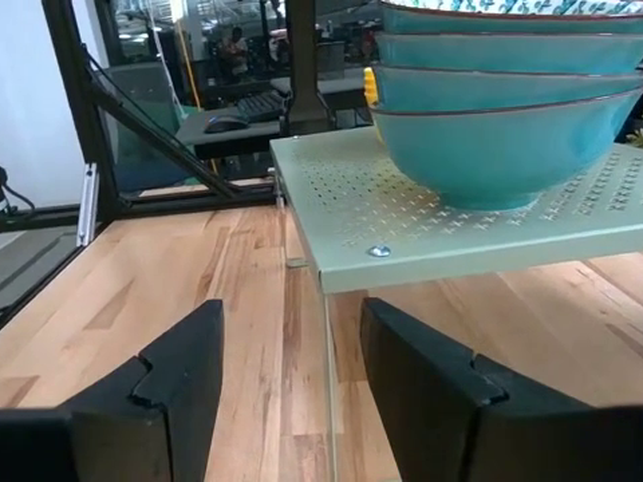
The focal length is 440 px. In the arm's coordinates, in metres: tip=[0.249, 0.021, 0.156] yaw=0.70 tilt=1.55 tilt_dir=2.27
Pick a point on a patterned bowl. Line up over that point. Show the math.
Patterned bowl: pixel (498, 52)
Spot straight below the gripper: below the picture
Offset right in the picture ≈ 0.091 m
Offset up in the picture ≈ 0.086 m
Picture right, in the arm's axes = (cos(yaw), sin(yaw)) = (cos(0.70), sin(0.70)) = (0.765, 0.644)
Picture up, in the arm's axes = (-sin(yaw), cos(yaw)) = (-0.644, 0.765)
Move = offset right × picture right + offset up × picture up = 0.091 × (0.765, 0.644) + 0.086 × (-0.644, 0.765) = (0.014, 0.124) m
Goal = tip + move = (0.249, 0.021) + (0.014, 0.124) = (0.263, 0.145) m
Length of the move = √(0.014² + 0.124²) = 0.125 m
Lined up to begin with (within 0.02 m)? 0.125 ≥ 0.02, so no
